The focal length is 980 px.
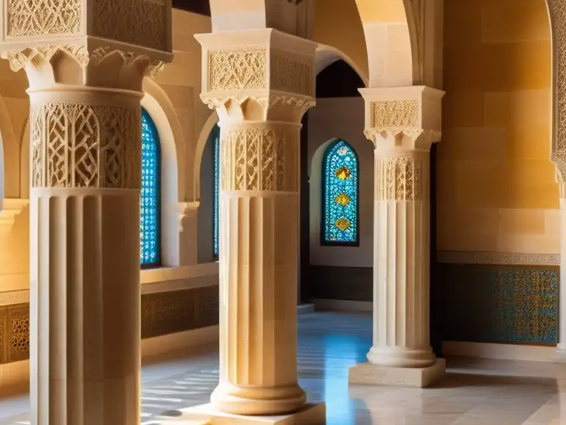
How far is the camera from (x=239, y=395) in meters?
6.70

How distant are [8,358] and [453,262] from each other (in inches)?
186

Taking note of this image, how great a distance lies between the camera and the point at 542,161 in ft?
33.4

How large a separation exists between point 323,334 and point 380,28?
15.3 feet

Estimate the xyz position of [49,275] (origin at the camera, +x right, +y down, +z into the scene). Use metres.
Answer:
(-1.06, 0.28, 4.46)

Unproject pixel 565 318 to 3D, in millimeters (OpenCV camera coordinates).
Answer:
(2865, 1073, 9924)

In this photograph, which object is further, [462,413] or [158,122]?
[158,122]

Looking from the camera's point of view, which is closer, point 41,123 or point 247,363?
point 41,123

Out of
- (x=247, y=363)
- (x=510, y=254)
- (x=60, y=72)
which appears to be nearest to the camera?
(x=60, y=72)

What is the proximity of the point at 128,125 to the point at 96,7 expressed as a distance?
580 millimetres

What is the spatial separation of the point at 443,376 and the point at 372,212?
21.2 feet

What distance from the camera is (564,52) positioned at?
992cm

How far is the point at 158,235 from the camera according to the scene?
36.9ft

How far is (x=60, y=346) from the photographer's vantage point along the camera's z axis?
14.6ft

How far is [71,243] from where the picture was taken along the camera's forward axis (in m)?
4.45

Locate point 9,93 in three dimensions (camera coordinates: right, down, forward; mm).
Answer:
(-2444, -1059, 8771)

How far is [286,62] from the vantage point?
21.6ft

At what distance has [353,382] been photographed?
29.7 ft

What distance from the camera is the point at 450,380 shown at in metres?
9.33

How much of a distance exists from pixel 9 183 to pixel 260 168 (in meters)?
3.10

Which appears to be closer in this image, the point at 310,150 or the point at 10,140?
the point at 10,140

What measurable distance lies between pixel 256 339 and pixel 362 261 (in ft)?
30.5

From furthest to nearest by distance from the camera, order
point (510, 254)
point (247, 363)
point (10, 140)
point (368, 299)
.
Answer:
point (368, 299)
point (510, 254)
point (10, 140)
point (247, 363)
